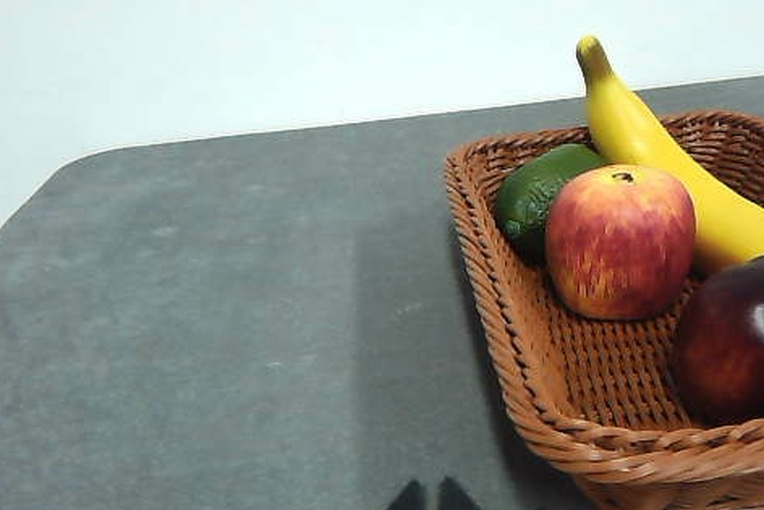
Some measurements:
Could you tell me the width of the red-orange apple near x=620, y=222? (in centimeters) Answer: 6.6
